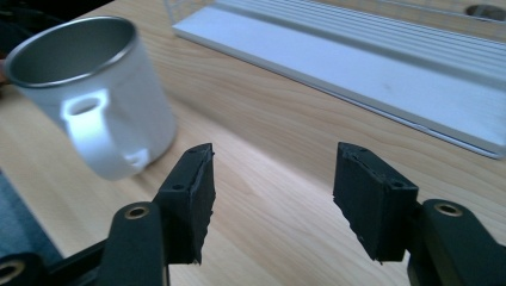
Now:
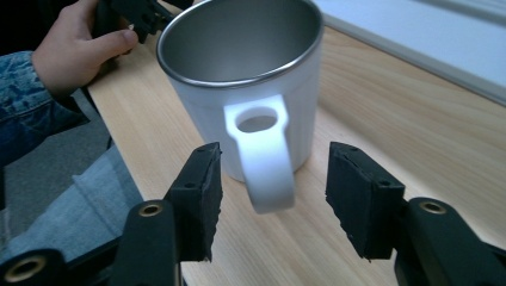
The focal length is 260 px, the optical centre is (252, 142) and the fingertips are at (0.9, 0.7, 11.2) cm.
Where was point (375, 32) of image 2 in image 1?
[228, 45]
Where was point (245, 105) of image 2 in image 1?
[77, 98]
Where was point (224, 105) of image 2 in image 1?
[62, 100]
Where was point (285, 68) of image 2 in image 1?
[104, 67]
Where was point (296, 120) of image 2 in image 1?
[140, 113]
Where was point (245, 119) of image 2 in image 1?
[79, 109]
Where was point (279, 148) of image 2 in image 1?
[99, 123]
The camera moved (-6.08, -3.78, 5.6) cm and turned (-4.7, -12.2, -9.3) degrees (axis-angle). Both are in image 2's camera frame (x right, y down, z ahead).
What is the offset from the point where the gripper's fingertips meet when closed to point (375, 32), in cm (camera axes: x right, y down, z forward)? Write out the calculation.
In image 1: (228, 45)
Lens distortion: small
Corrected for the turn = (228, 45) rotated by (4.7, 12.2, 9.3) degrees = (302, 21)
Disparity in x = 302 − 375 = -73 px
Pixels from centre = 302 − 252 = 50 px
Depth = (focal length × move right − pixels from centre × move ahead) ÷ disparity = (260 × (-6.08) − 50 × 5.6) ÷ (-73) = (-1580.8 − 280) ÷ (-73) = -1860.8 ÷ (-73) = 25.5 cm
Right of the camera = (x − centre x) × depth ÷ focal length = (375 − 252) × 25.5 ÷ 260 = 12.1 cm
Down from the camera = (y − centre y) × depth ÷ focal length = (32 − 142) × 25.5 ÷ 260 = -10.8 cm
From the fingertips = (right, down, depth) − fingertips = (12.1, -10.8, 25.5) − (0.9, 0.7, 11.2) = (11.2, -11.5, 14.3) cm
Is that point where the fingertips would close? no
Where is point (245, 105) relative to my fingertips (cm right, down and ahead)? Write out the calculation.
In image 1: (77, 98)
Lens distortion: small
Corrected for the turn = (77, 98) rotated by (4.7, 12.2, 9.3) degrees = (155, 60)
Disparity in x = 155 − 245 = -90 px
Pixels from centre = 155 − 252 = -97 px
Depth = (focal length × move right − pixels from centre × move ahead) ÷ disparity = (260 × (-6.08) − (-97) × 5.6) ÷ (-90) = (-1580.8 − (-543.2)) ÷ (-90) = -1037.6 ÷ (-90) = 11.5 cm
Right of the camera = (x − centre x) × depth ÷ focal length = (245 − 252) × 11.5 ÷ 260 = -0.3 cm
Down from the camera = (y − centre y) × depth ÷ focal length = (105 − 142) × 11.5 ÷ 260 = -1.6 cm
From the fingertips = (right, down, depth) − fingertips = (-0.3, -1.6, 11.5) − (0.9, 0.7, 11.2) = (-1.2, -2.3, 0.3) cm
Is that point where the fingertips would close? no
